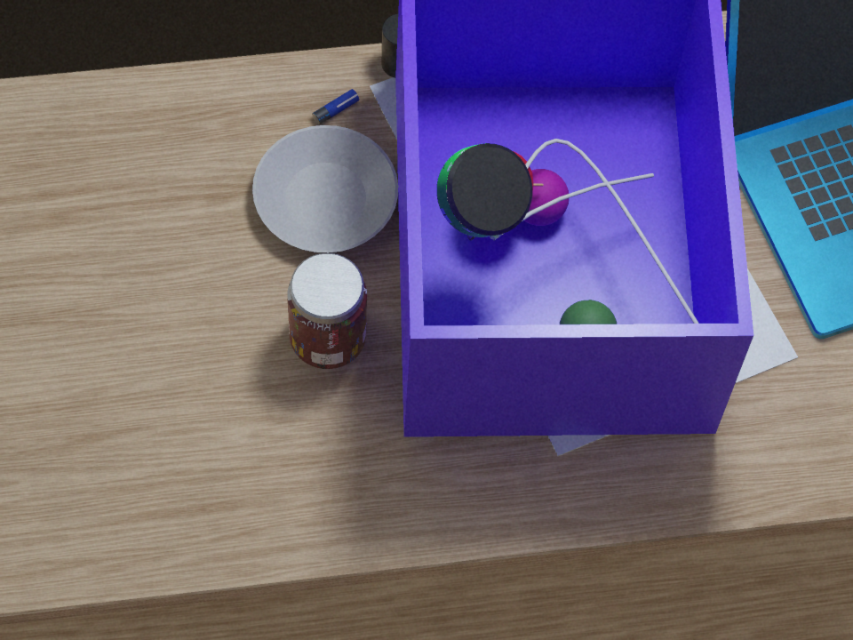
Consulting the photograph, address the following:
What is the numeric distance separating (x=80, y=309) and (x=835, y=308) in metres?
0.742

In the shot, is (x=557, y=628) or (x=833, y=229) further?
(x=557, y=628)

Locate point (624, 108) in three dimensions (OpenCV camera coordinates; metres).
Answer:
(0.204, -0.218, 2.292)

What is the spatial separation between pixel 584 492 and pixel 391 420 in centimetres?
19.7

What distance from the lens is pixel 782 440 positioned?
7.026 feet

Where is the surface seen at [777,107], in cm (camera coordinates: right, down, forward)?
(35.6, -21.6, 225.5)

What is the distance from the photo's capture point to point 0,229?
221.2 cm

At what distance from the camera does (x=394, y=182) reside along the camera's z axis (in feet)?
7.295

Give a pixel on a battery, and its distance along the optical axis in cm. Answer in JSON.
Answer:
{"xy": [335, 107], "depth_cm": 227.1}

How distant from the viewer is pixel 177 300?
2185 mm

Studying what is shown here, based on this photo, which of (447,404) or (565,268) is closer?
(447,404)

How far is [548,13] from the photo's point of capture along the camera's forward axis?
217.6 cm

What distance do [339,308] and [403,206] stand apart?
112 mm

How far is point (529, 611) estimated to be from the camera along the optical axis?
300.9 centimetres

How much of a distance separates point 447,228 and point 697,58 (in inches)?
11.79

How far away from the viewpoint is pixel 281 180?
2.238m

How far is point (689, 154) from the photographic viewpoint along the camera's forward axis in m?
2.211
